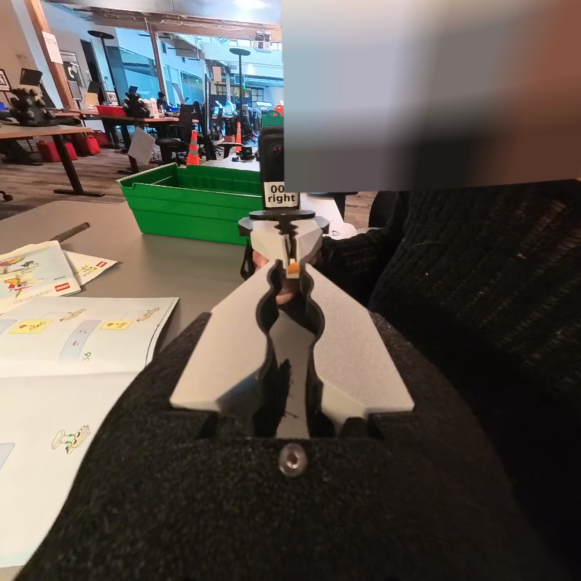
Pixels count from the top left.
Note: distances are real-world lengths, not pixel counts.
What distance separates the spot at pixel 228,36 from the spot at pixel 330,413?
=> Approximately 23.1 ft.
Can you tell me whether the spot at pixel 113,59 or the spot at pixel 8,104 is closer to the camera?
=> The spot at pixel 8,104.
From the viewpoint of this shot, is the spot at pixel 107,27 under 7 ft away? True or false?
=> False.
Please report the distance between the lens and the spot at pixel 228,36.
=> Approximately 15.8 ft.
What is the depth value of the spot at pixel 67,187?
=> Approximately 10.1 ft.
